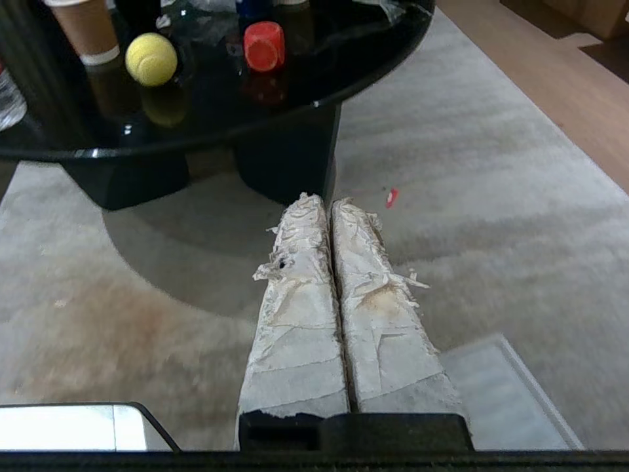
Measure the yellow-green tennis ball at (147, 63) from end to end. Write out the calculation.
Physical size ≈ 6.7 cm
Edge pixels: (133, 78), (169, 42)
Apparent size = sqrt((169 - 133)^2 + (78 - 42)^2) = 51 px
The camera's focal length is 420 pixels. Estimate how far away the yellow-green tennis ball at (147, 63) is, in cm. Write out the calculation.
Depth = focal length * physical size / apparent size = 420 * 6.7 / 51 = 55.2 cm
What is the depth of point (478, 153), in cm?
109.1
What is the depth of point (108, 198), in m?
1.016
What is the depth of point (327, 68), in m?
0.586
